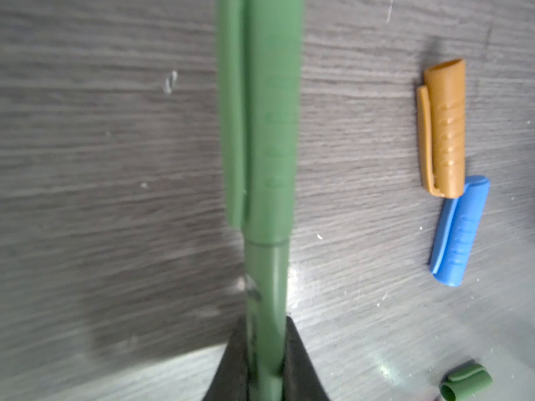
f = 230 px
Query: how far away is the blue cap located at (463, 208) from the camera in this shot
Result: 4.8 in
